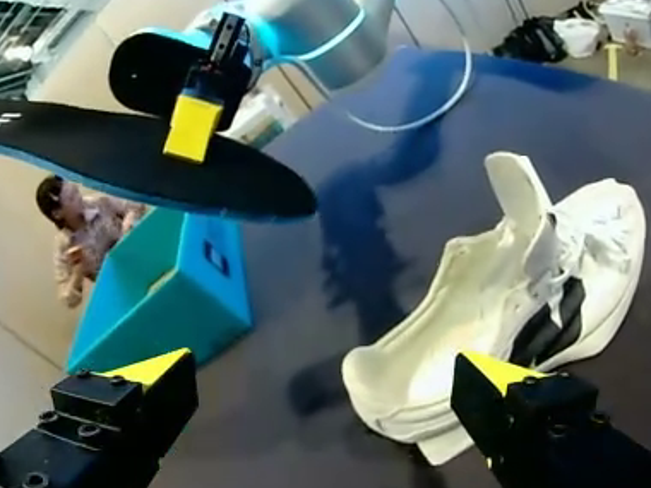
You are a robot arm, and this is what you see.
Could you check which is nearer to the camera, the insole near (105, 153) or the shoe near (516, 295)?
the insole
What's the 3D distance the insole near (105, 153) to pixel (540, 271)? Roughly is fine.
235 millimetres
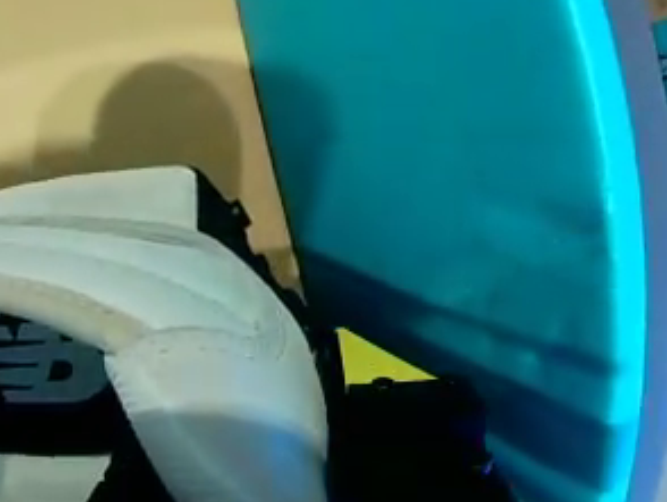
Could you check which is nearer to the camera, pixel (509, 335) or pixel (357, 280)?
pixel (509, 335)
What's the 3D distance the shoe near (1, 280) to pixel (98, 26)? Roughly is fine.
115 millimetres
